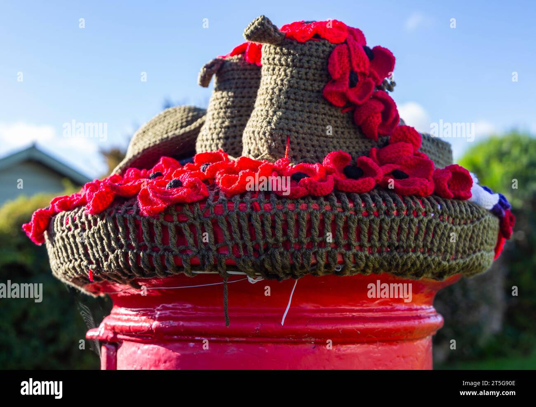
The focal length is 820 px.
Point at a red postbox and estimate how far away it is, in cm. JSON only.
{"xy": [259, 324], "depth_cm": 98.6}
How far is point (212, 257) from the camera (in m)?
0.929
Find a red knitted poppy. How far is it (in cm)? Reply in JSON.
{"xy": [169, 195], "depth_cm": 94.2}
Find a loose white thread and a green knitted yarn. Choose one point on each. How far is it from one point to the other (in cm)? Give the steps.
Loose white thread: pixel (289, 303), depth ≈ 97.8 cm
Green knitted yarn: pixel (277, 237), depth ≈ 92.4 cm
Gap across the image ≈ 8.2 cm
Depth gap = 97.8 - 92.4 = 5.4 cm
Straight-line distance = sqrt(gap across the image^2 + depth gap^2) = sqrt(8.2^2 + 5.4^2) = 9.8 cm
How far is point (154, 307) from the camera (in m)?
1.048
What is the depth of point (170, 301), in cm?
103.2
